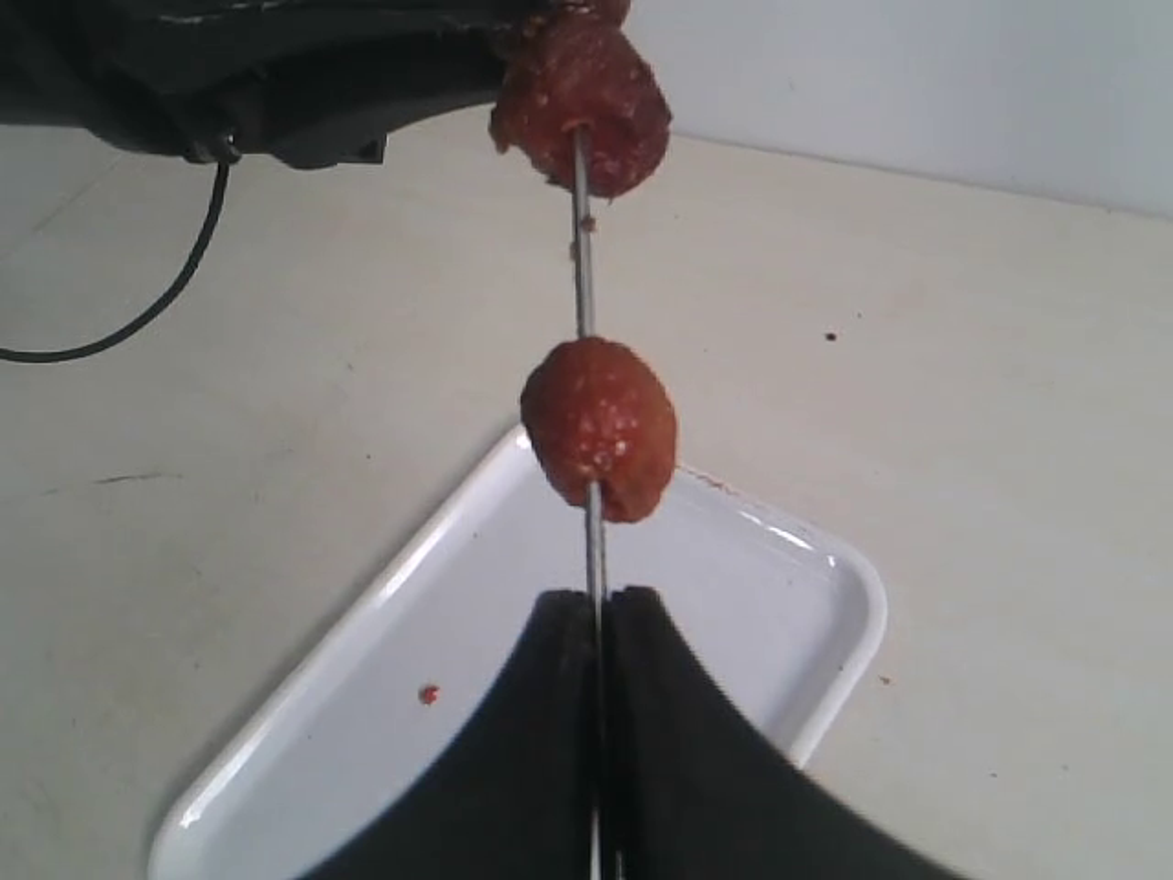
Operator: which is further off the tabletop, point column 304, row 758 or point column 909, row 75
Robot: point column 909, row 75
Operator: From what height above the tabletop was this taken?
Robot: 0.318 meters
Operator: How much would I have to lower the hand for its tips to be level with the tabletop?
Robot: 0.210 meters
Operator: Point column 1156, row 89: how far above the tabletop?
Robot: 0.068 meters
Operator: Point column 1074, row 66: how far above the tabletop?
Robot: 0.074 meters
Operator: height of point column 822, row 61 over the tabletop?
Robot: 0.060 meters
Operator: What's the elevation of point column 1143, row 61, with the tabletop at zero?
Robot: 0.079 meters
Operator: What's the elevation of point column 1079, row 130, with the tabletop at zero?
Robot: 0.041 meters
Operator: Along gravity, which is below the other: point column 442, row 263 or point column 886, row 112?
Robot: point column 442, row 263
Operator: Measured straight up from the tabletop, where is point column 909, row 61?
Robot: 0.067 meters
